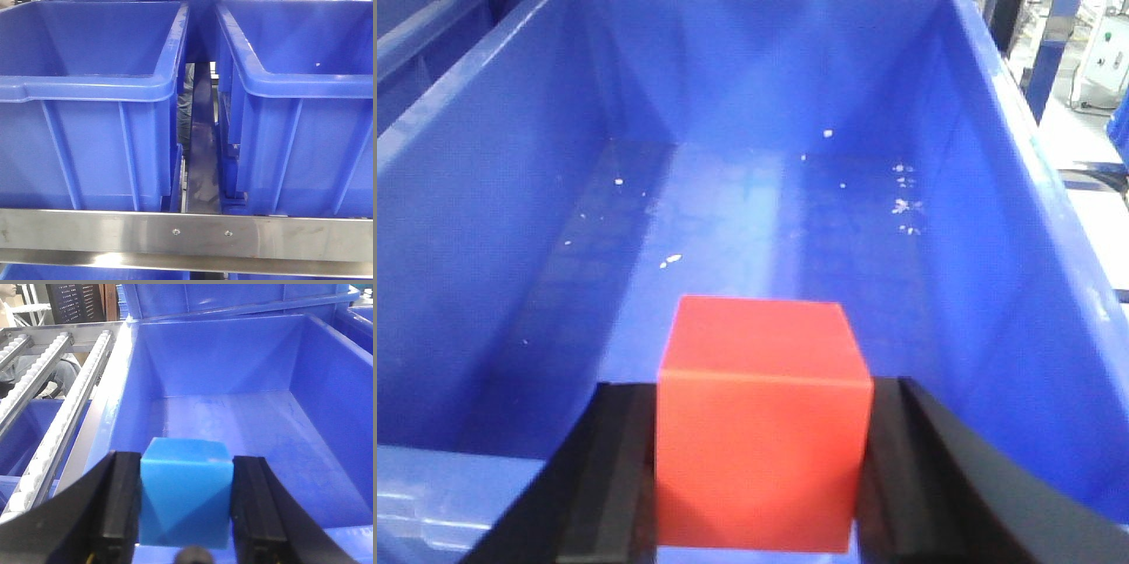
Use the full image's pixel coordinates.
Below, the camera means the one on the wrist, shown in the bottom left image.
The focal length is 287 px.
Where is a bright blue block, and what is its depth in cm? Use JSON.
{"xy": [185, 488], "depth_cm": 10.3}
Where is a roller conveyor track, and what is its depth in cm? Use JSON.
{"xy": [65, 413], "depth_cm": 62.6}
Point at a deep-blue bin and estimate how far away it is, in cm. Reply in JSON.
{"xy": [245, 424], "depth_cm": 55.3}
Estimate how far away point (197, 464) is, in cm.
10.1
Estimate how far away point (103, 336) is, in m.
0.998
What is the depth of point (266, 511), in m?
0.080
